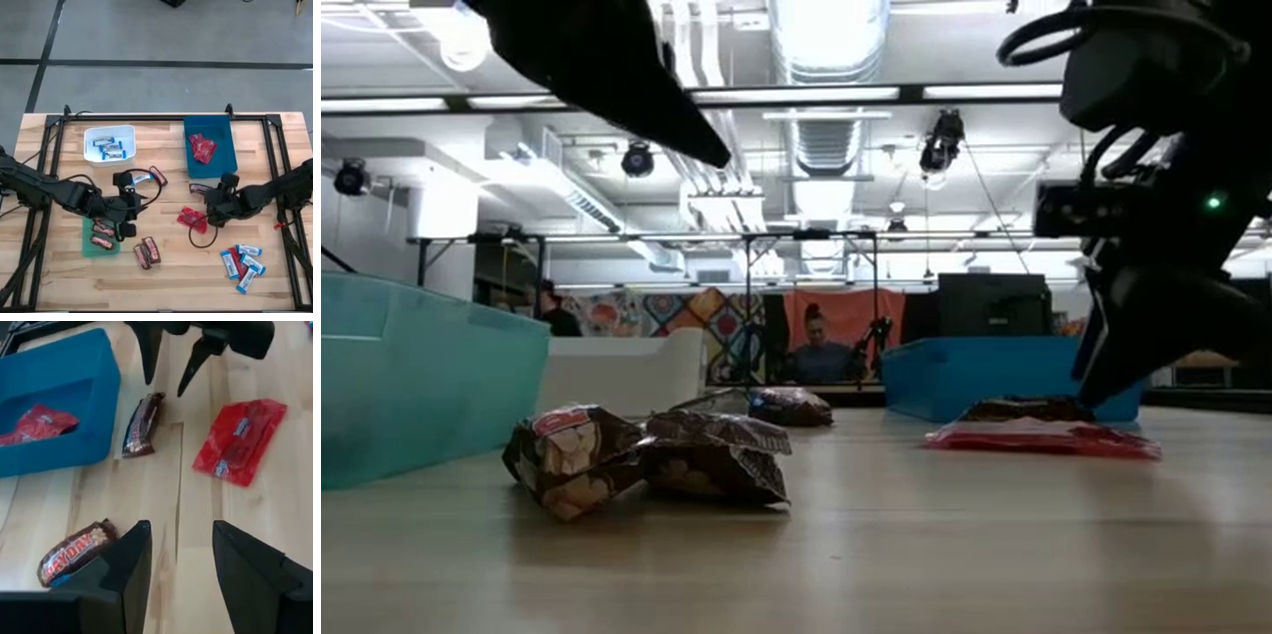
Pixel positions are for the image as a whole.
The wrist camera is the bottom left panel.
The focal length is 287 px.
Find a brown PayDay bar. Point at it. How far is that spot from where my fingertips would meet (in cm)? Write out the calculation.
Where the fingertips would meet: pixel (183, 532), depth ≈ 11.0 cm
Brown PayDay bar: pixel (75, 552), depth ≈ 27.8 cm
Forward = object depth − fingertip depth = 27.8 − 11.0 = 16.8 cm
Right of the fingertips ≈ -8.9 cm
Down from the fingertips ≈ 4.9 cm
Total distance = √(forward² + right² + down²) = √(16.8² + (-8.9)² + 4.9²) = 19.6 cm
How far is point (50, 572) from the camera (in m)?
0.276
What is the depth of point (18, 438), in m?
0.412
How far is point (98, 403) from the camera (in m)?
0.333
